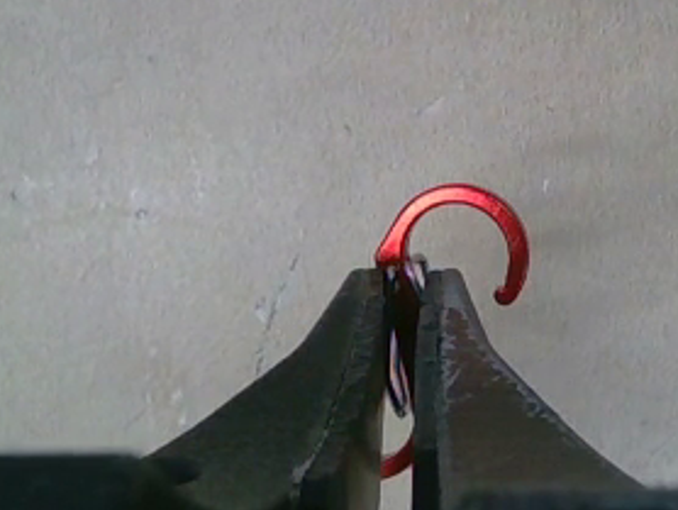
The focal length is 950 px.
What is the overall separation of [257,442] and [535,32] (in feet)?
0.41

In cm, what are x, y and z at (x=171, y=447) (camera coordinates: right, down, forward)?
(-1.4, 1.6, 8.5)

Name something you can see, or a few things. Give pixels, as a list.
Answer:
- red hook-shaped wire clip (462, 193)

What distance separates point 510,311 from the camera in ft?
0.64

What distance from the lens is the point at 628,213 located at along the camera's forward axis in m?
0.19

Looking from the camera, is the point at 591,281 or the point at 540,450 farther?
the point at 591,281

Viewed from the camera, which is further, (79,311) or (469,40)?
(79,311)

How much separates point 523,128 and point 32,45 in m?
0.10

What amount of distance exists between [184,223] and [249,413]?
114 mm

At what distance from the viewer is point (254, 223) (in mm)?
200

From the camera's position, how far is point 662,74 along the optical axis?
0.599ft

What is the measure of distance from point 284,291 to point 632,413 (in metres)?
0.08

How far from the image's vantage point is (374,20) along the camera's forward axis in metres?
0.19

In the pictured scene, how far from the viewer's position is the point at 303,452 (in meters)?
0.08

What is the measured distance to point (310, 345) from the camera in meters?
0.11

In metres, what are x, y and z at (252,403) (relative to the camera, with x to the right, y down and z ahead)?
(-0.008, 0.014, 0.095)

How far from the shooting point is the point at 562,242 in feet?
0.63
